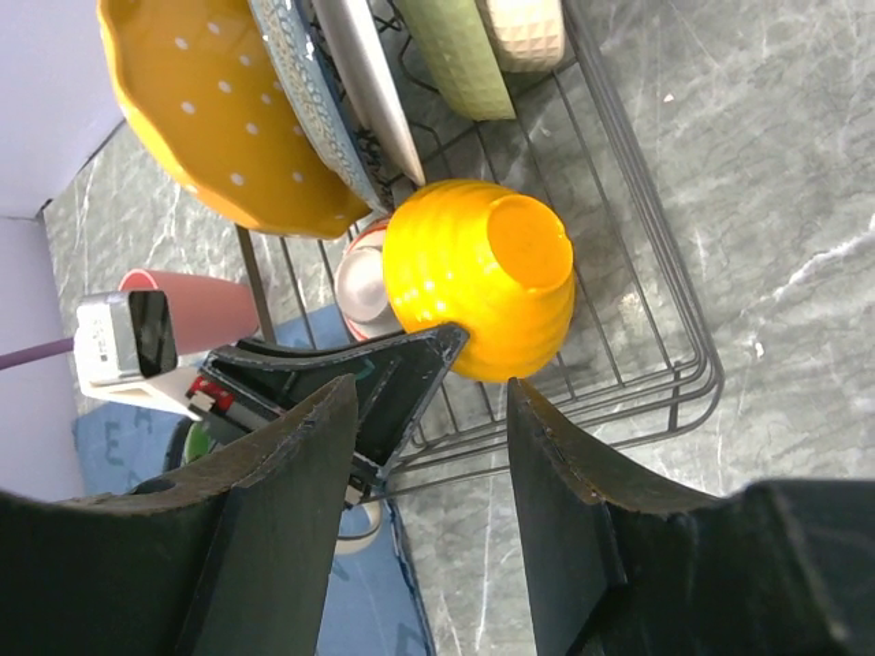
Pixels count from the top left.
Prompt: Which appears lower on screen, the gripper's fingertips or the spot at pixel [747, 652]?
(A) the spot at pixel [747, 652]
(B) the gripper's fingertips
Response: A

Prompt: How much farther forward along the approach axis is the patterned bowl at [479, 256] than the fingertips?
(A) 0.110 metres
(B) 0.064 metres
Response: A

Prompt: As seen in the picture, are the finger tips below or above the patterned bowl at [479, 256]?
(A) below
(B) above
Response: A

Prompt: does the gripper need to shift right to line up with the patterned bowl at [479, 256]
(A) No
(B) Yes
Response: B

